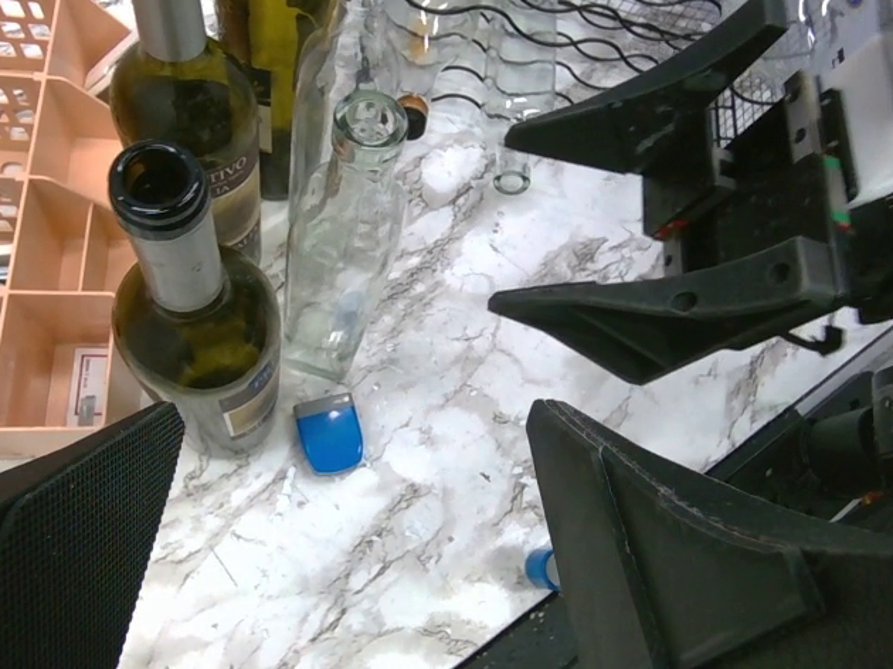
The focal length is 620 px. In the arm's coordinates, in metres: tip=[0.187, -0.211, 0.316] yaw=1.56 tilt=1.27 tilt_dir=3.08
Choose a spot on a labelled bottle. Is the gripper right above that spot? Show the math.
Labelled bottle: at (196, 332)
Going straight down, the gripper lands at: (295, 528)
Offset right in the image ≈ -0.053 m
Offset up in the image ≈ 0.056 m
Image right, in the arm's axes = (cos(yaw), sin(yaw)) = (cos(1.56), sin(1.56)) = (0.011, 1.000)
Image up, in the arm's axes = (-sin(yaw), cos(yaw)) = (-1.000, 0.011)
Move = offset right × image right + offset up × image up = -0.053 × (0.011, 1.000) + 0.056 × (-1.000, 0.011) = (-0.057, -0.052) m
Goal = tip + move = (0.187, -0.211) + (-0.057, -0.052) = (0.130, -0.263) m
Length of the move = √((-0.057)² + (-0.052)²) = 0.077 m
Lined up (within 0.02 m)? 0.077 ≥ 0.02, so no
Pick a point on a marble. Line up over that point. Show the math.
Marble: at (350, 570)
Going straight down, the gripper lands at: (295, 528)
Offset right in the image ≈ 0.039 m
Offset up in the image ≈ -0.028 m
Image right, in the arm's axes = (cos(yaw), sin(yaw)) = (cos(1.56), sin(1.56)) = (0.011, 1.000)
Image up, in the arm's axes = (-sin(yaw), cos(yaw)) = (-1.000, 0.011)
Move = offset right × image right + offset up × image up = 0.039 × (0.011, 1.000) + (-0.028) × (-1.000, 0.011) = (0.028, 0.039) m
Goal = tip + move = (0.187, -0.211) + (0.028, 0.039) = (0.215, -0.172) m
Length of the move = √(0.028² + 0.039²) = 0.048 m
Already lined up (within 0.02 m)? 0.048 ≥ 0.02, so no
